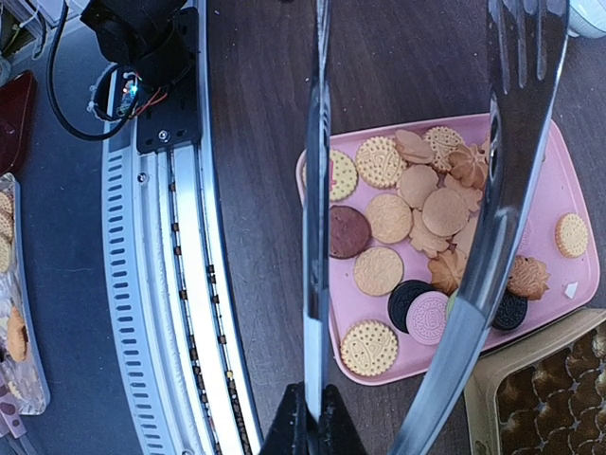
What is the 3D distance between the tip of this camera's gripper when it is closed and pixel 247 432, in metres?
0.213

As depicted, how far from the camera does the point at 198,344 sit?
0.863 feet

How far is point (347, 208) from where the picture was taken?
0.861 ft

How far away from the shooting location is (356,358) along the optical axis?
0.246 meters

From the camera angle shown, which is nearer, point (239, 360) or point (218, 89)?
point (239, 360)

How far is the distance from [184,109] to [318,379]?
0.299m

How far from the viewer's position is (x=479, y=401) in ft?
0.709

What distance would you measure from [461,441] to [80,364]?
0.392m

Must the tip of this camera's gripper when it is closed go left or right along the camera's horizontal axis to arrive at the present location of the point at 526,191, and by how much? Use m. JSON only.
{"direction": "right", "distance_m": 0.048}

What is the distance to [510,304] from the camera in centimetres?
24.7

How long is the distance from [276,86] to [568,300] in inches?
14.97

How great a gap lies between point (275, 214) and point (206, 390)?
0.566 feet

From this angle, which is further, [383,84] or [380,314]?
[383,84]

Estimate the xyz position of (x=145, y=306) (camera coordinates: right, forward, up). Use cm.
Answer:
(-15.1, 26.7, -7.6)

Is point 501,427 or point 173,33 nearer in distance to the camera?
point 501,427

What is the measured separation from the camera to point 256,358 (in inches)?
10.28

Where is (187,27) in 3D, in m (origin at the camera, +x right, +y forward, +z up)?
(-0.146, 0.320, 0.238)

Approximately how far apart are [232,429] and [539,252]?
34.3 centimetres

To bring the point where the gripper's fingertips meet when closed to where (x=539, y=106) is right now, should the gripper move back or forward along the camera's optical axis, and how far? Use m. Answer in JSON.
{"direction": "back", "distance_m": 0.034}

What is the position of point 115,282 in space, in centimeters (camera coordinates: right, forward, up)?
(-18.7, 27.2, -5.5)

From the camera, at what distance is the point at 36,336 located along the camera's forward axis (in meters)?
0.260

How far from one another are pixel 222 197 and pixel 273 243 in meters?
0.063

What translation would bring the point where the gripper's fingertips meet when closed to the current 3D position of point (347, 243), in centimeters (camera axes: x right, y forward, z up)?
(3.1, 16.5, 4.0)

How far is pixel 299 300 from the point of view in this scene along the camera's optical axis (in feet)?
0.885

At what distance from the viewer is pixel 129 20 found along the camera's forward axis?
183 millimetres
